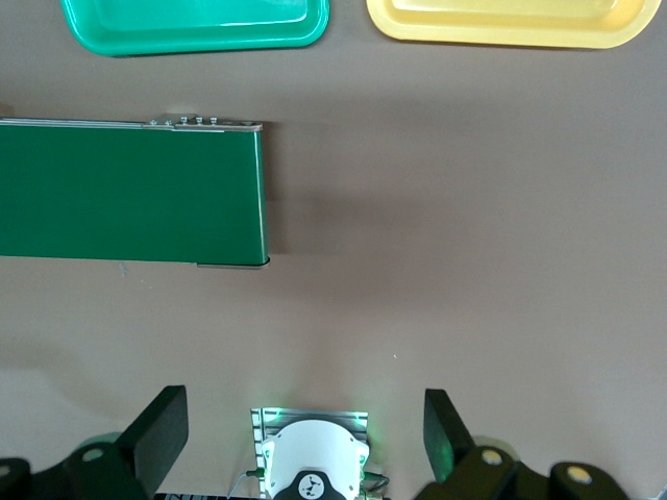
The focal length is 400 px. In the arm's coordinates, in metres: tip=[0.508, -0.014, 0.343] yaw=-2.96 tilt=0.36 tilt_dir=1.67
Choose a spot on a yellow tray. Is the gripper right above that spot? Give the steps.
Yellow tray: at (538, 23)
Spot straight below the gripper: (332, 167)
Offset right in the picture ≈ 0.200 m
Offset up in the picture ≈ 0.146 m
Picture right, in the arm's axes = (cos(yaw), sin(yaw)) = (cos(-2.96), sin(-2.96)) = (-0.984, -0.181)
Picture up, in the arm's axes = (-sin(yaw), cos(yaw)) = (0.181, -0.984)
Move = offset right * picture right + offset up * picture up = 0.200 * (-0.984, -0.181) + 0.146 * (0.181, -0.984) = (-0.170, -0.180) m
Target = tip + move = (0.508, -0.014) + (-0.170, -0.180) = (0.338, -0.194) m
Length of the move = sqrt((-0.170)^2 + (-0.180)^2) = 0.248 m
Lined up (within 0.02 m)? 0.248 >= 0.02, so no
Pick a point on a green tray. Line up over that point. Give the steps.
Green tray: at (109, 26)
Spot straight below the gripper: (332, 167)
Offset right in the picture ≈ -0.225 m
Offset up in the picture ≈ 0.147 m
Picture right, in the arm's axes = (cos(yaw), sin(yaw)) = (cos(-2.96), sin(-2.96)) = (-0.984, -0.181)
Picture up, in the arm's axes = (-sin(yaw), cos(yaw)) = (0.181, -0.984)
Move = offset right * picture right + offset up * picture up = -0.225 * (-0.984, -0.181) + 0.147 * (0.181, -0.984) = (0.248, -0.104) m
Target = tip + move = (0.508, -0.014) + (0.248, -0.104) = (0.756, -0.118) m
Length of the move = sqrt(0.248^2 + (-0.104)^2) = 0.269 m
Lined up already (within 0.02 m)? 0.269 >= 0.02, so no
